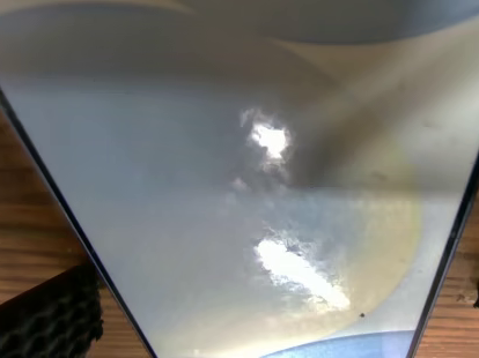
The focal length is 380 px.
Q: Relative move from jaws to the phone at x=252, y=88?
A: left: 0.3 centimetres / up: 5.5 centimetres / back: 1.5 centimetres
